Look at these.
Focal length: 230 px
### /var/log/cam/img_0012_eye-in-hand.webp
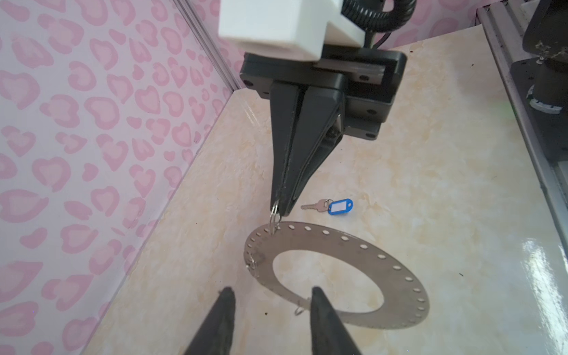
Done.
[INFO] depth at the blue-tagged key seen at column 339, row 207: 39 cm
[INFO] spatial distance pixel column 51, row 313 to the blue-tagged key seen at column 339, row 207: 58 cm
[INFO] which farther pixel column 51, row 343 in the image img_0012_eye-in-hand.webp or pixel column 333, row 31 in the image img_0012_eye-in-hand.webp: Pixel column 51, row 343 in the image img_0012_eye-in-hand.webp
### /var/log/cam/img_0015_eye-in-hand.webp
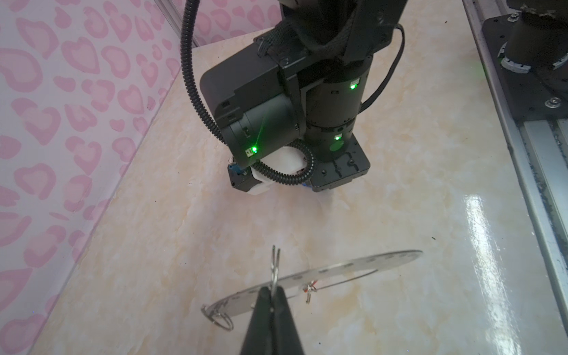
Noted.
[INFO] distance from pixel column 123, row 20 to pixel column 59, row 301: 62 cm
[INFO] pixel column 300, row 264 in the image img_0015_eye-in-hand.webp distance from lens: 32 cm
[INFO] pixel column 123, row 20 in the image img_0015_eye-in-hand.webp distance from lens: 55 cm
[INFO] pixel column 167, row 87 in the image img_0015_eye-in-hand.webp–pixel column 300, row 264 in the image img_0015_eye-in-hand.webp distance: 65 cm
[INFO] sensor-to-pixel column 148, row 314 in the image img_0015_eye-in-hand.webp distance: 35 cm
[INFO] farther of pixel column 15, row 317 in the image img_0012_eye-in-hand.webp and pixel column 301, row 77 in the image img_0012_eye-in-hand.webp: Pixel column 15, row 317 in the image img_0012_eye-in-hand.webp
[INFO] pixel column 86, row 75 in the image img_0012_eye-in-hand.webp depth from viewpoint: 48 cm
